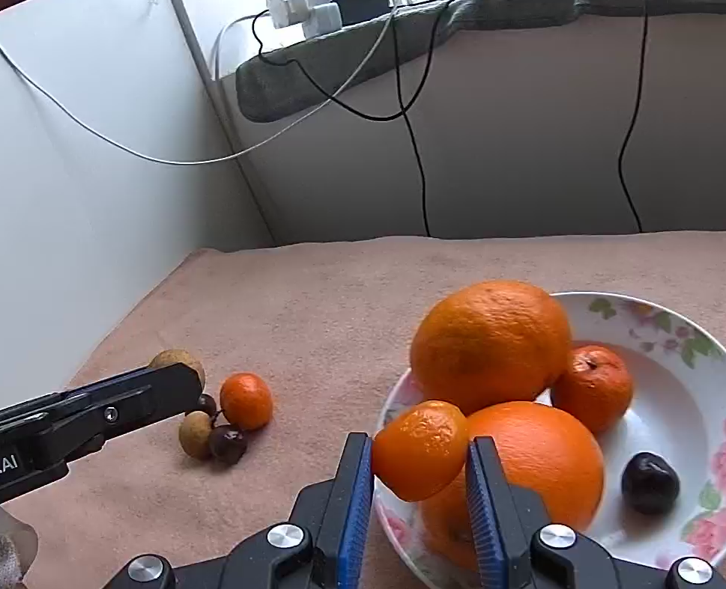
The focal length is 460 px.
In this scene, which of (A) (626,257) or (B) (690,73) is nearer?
(A) (626,257)

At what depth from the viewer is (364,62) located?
0.43 metres

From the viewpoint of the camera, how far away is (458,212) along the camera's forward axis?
513 mm

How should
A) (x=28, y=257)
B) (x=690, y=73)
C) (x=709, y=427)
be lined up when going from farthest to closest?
(x=28, y=257)
(x=690, y=73)
(x=709, y=427)

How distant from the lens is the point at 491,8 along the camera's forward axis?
0.37 m

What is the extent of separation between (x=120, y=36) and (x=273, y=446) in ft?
1.61

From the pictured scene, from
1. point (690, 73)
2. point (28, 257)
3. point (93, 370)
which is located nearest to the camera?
point (690, 73)

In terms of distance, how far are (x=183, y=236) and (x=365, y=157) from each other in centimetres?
24.2

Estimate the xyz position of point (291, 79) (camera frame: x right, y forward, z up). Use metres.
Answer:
(-0.089, 0.501, 0.254)

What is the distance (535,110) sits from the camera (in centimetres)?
40.7

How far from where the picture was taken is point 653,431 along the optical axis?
0.586ft

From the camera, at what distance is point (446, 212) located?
0.52 m

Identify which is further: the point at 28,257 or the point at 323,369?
the point at 28,257

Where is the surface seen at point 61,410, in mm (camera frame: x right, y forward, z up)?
(-92, 115, -32)

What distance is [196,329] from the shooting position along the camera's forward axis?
1.334ft

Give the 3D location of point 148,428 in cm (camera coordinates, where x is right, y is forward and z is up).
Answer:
(-16.7, 31.6, -9.8)

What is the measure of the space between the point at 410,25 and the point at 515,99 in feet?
0.43

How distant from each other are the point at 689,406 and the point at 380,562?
161mm

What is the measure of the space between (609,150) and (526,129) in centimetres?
8.6

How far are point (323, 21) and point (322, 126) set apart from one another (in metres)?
0.13

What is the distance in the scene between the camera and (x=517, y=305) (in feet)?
0.57

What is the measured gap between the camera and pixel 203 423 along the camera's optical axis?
276 mm
